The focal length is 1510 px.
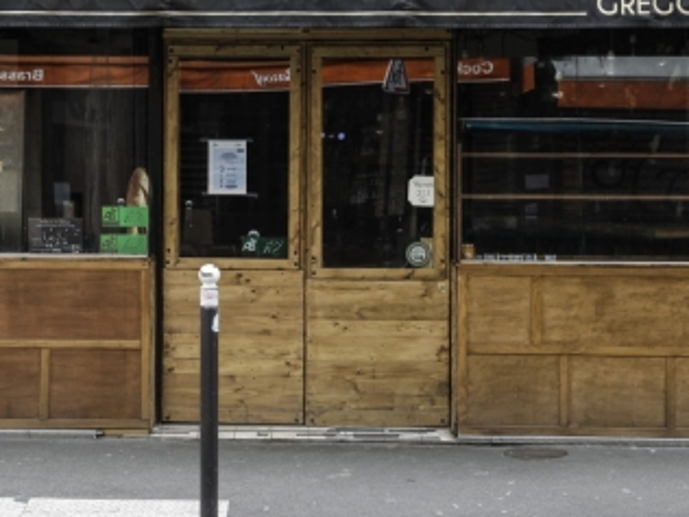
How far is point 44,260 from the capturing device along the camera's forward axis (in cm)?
1037

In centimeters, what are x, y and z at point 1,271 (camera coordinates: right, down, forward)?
(-236, 9, 1035)

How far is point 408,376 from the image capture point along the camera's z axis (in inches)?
418

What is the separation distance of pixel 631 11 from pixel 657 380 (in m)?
2.63

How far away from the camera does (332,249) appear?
10585 millimetres

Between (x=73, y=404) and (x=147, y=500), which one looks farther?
(x=73, y=404)

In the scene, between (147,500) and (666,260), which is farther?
(666,260)

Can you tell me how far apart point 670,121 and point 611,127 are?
40cm

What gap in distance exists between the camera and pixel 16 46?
1042 cm

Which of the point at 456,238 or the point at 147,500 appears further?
the point at 456,238

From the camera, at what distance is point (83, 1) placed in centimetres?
936

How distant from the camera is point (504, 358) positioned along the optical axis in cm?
1047

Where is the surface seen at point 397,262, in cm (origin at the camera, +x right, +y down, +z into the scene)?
(37, 3, 1060)

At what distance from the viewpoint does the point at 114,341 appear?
10.4 meters

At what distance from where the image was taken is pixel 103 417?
10.4 meters

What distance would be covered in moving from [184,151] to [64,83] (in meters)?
0.96

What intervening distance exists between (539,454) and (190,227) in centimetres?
285

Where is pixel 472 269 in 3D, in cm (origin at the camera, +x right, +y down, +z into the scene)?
(87, 7, 1044)

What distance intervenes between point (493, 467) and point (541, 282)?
144 centimetres

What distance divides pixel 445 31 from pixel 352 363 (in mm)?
2388

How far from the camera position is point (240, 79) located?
10.5 meters
